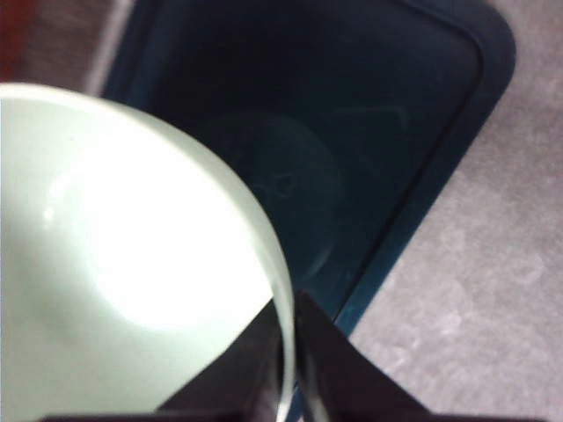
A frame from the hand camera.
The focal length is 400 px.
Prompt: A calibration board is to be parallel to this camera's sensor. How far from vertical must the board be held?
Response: 74 degrees

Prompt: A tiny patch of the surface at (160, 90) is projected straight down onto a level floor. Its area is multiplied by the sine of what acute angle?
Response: 89 degrees

